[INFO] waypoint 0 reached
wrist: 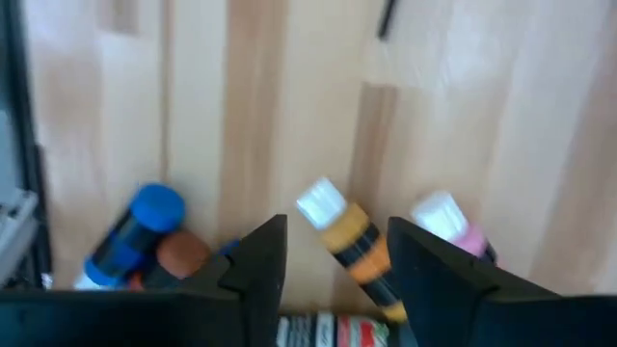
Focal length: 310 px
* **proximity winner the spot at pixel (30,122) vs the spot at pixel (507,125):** spot at pixel (507,125)
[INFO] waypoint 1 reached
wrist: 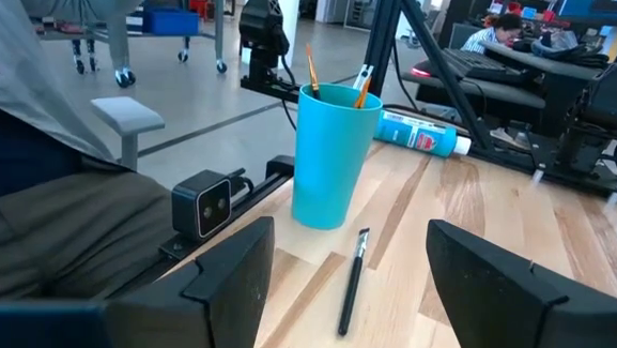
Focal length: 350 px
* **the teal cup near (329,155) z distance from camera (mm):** 308
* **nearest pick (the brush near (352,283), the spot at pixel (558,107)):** brush near (352,283)
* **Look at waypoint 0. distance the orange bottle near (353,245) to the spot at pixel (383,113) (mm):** 84
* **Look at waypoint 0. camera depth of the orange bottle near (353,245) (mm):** 191
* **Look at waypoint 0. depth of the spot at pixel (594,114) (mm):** 184
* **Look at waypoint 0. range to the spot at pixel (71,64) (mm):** 211
